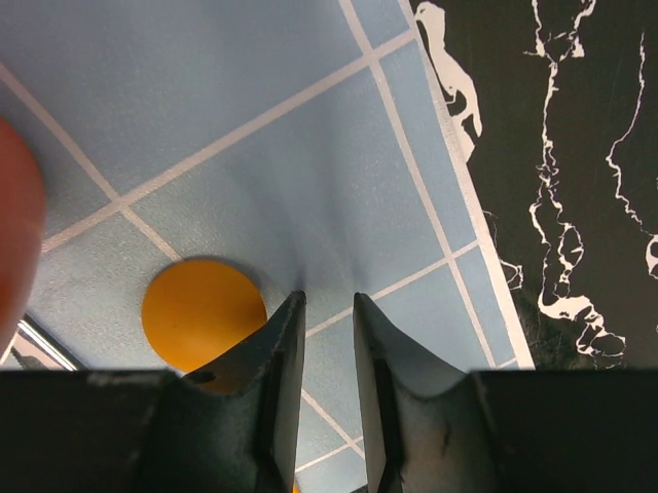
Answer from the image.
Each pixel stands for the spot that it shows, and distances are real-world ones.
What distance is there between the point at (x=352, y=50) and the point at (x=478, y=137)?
52 millimeters
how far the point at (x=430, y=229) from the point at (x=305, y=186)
51 millimeters
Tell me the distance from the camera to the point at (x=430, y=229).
150 millimeters
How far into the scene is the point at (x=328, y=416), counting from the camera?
194 millimeters
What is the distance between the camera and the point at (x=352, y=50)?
112 millimeters
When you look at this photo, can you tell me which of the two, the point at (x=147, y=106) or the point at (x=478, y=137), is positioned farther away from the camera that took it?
the point at (x=478, y=137)
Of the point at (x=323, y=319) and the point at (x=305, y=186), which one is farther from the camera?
the point at (x=323, y=319)
